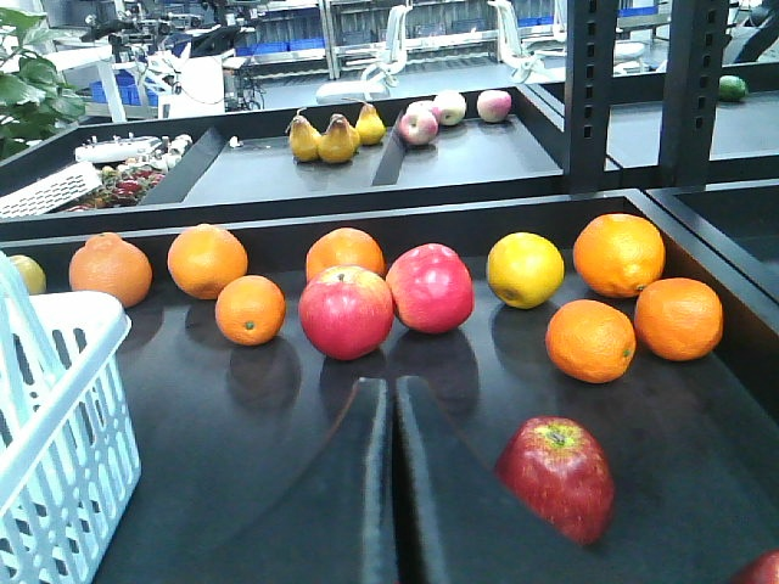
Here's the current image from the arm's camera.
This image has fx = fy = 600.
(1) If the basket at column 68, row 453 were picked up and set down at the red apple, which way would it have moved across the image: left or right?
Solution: Right
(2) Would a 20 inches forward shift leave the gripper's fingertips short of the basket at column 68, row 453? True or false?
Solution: False
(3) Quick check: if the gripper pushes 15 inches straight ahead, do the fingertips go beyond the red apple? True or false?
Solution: True
